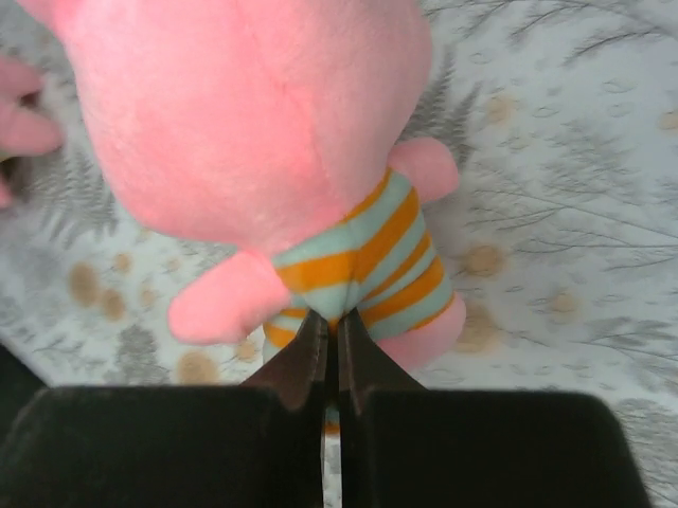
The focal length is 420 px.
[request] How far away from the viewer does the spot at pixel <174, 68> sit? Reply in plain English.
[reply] 104 millimetres, roughly.
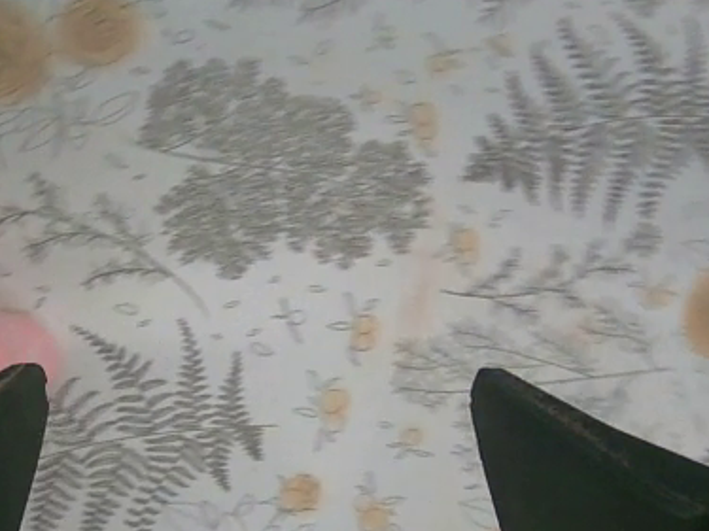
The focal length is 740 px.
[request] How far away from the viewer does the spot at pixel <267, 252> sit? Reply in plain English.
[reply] 314 millimetres, roughly.
